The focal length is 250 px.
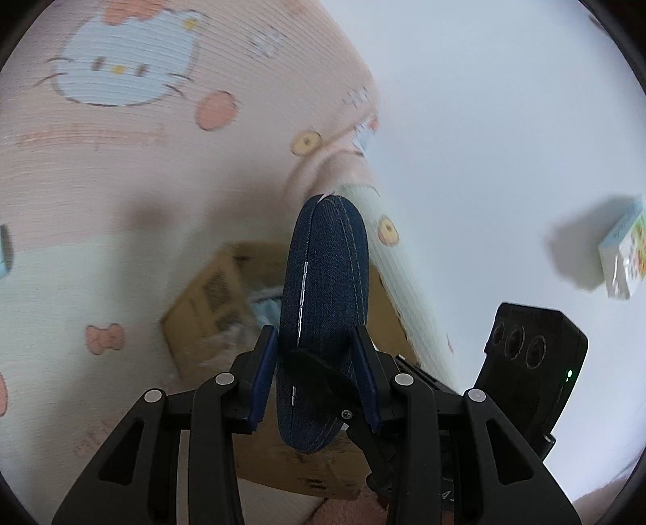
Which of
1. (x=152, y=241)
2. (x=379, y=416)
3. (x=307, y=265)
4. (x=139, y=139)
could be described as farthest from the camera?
(x=152, y=241)

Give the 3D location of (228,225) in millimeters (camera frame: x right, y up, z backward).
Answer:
(-171, 85, -438)

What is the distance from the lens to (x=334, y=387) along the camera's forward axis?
10.5cm

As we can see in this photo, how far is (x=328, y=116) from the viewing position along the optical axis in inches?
16.40

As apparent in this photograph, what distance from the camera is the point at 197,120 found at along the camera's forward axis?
26.6 cm

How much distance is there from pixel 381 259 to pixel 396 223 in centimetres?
9.4

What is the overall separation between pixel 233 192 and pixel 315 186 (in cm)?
16.4

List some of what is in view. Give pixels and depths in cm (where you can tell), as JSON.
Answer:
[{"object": "white wall", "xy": [505, 121]}, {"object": "box", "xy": [202, 315], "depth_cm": 21.5}, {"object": "small printed carton", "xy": [622, 259]}, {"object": "dark blue denim case", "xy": [323, 307], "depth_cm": 12.2}]

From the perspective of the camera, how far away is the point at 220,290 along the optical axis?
0.20m

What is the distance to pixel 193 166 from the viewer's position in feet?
1.04

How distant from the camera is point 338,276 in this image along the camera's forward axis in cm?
12.6

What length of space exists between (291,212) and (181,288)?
0.907 ft

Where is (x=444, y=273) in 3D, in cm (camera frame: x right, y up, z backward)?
(28.3, -0.4, -51.9)

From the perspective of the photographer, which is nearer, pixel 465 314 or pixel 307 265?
pixel 307 265

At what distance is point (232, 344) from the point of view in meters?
0.19

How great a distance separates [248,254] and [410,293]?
320 mm

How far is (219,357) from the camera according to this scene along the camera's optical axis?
0.662 ft

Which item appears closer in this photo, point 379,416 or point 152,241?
point 379,416
